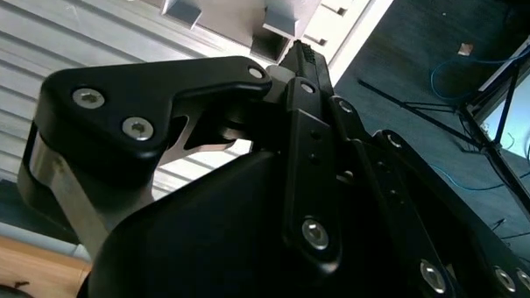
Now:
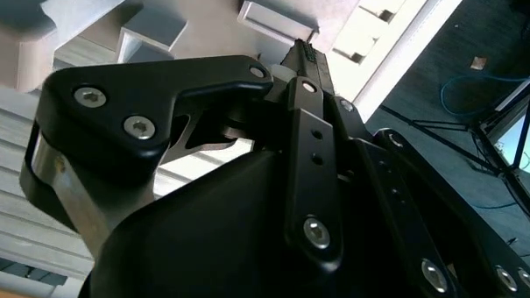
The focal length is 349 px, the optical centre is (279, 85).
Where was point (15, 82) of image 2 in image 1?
out of view
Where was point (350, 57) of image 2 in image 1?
[336, 11]
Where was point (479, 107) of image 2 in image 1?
[467, 91]
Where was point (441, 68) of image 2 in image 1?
[431, 54]
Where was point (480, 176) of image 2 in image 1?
[469, 158]
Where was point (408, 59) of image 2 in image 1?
[379, 11]
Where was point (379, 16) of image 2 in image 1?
out of view
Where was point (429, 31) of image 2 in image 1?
out of view
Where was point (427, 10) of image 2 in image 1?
out of view
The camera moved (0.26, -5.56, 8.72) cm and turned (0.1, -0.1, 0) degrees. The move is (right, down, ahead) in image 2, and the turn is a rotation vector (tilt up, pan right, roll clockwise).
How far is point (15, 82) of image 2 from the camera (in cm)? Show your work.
Match in image 1: out of view, so can't triangulate
Depth by eye ≈ 12.6 cm
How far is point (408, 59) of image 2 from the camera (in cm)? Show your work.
Match in image 1: (379, 11)
Lens distortion: small
Corrected for the turn = (379, 11) rotated by (-0.1, 0.1, 0) degrees = (380, 12)
Parallax in y = 12 - 59 = -47 px
Pixels from centre = 12 - 85 = -73 px
Depth = (focal length · move down - pixels from centre · move ahead) / parallax = (349 · (-5.56) - (-73) · 8.72) / (-47) = (-1940.44 - (-636.56)) / (-47) = -1303.88 / (-47) = 27.7 cm
